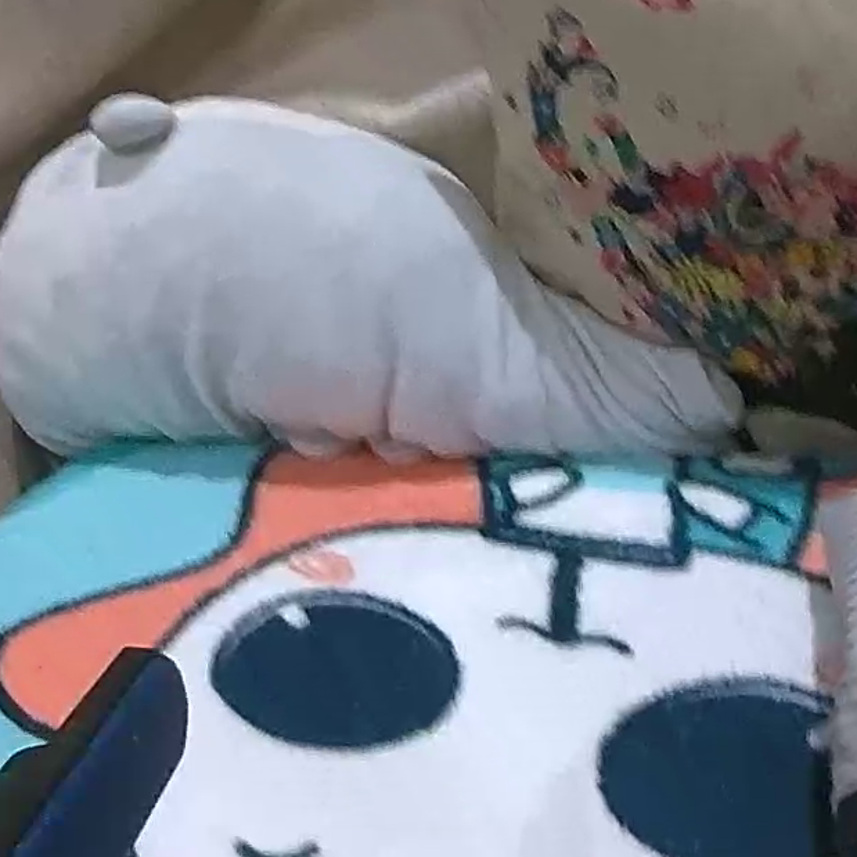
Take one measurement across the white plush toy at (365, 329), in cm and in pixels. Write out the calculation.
Physical span: about 15.9 cm
Opposite edges: (364, 442), (367, 133)
Span in pixels = sqrt((367 - 364)^2 + (442 - 133)^2) = 309 px
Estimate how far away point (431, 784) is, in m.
0.256
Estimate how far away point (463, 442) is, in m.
0.434
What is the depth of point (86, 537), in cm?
39.4
